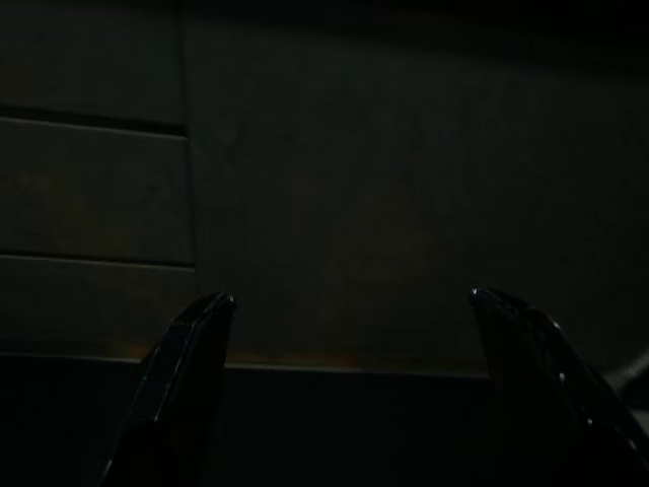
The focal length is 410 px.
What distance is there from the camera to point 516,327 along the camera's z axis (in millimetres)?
85

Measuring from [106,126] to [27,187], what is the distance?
16.6 centimetres

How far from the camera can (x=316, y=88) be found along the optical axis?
1.738ft

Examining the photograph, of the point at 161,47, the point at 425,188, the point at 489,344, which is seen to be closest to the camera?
the point at 489,344

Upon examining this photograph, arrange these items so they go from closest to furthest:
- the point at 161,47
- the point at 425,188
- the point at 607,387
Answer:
the point at 607,387
the point at 161,47
the point at 425,188

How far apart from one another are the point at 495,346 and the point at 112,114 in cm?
57.5

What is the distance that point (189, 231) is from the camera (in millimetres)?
660

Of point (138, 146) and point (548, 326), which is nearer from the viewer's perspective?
point (548, 326)

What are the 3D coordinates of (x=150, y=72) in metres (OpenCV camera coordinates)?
(-0.222, -0.207, 0.503)

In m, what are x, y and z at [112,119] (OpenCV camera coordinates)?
(-0.287, -0.159, 0.536)

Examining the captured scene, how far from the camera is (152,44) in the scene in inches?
19.02

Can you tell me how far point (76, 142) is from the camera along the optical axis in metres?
0.552

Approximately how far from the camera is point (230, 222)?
65.4cm

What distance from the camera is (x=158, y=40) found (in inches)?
18.95

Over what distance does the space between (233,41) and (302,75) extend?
9.1 centimetres

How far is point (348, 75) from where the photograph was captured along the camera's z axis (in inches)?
20.52

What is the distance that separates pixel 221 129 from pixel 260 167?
0.076 metres

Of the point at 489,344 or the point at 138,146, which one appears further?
the point at 138,146

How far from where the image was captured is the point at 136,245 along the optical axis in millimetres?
669

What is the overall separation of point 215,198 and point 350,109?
241mm

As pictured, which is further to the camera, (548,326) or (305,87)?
(305,87)

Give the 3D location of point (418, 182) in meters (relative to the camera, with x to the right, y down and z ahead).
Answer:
(0.134, -0.089, 0.628)

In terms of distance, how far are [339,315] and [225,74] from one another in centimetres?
48.8
